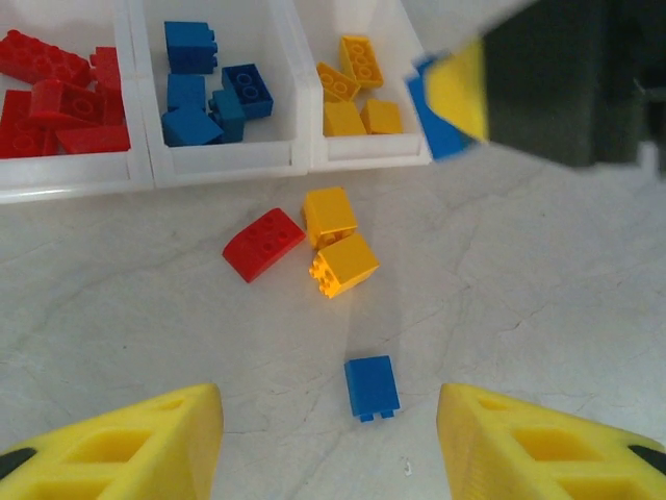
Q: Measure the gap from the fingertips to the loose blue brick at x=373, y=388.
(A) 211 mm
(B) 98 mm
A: A
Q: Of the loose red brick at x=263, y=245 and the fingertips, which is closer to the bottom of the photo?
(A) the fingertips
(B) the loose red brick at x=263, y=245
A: A
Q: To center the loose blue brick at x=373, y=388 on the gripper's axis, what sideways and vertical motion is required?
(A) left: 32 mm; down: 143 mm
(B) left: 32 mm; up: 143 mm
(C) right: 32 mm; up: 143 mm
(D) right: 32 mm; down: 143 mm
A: D
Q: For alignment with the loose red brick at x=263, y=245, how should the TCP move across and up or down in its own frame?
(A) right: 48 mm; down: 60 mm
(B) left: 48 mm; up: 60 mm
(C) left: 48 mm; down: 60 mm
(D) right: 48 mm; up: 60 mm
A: C
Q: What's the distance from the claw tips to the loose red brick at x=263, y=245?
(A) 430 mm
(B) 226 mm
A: B
